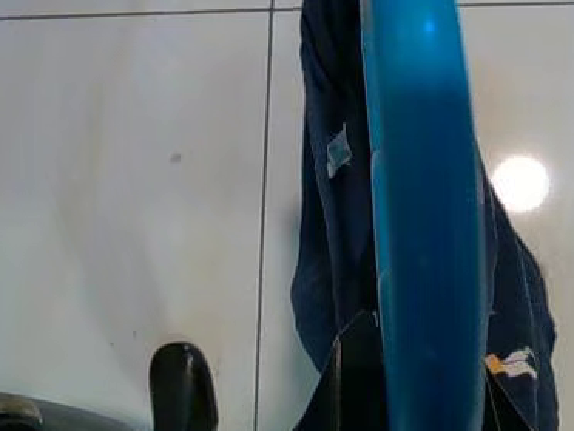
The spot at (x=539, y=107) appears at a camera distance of 62.8 centimeters.
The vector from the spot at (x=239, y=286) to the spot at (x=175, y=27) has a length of 30.5 centimeters.
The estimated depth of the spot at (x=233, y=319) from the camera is 66.5 centimeters.
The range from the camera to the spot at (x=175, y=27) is 72.5 centimeters.
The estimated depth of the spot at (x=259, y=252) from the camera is 66.9 centimeters.
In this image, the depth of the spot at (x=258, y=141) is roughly 69.0 centimeters.
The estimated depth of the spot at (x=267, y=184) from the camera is 68.2 centimeters.
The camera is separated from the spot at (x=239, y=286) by 66.6 centimeters.
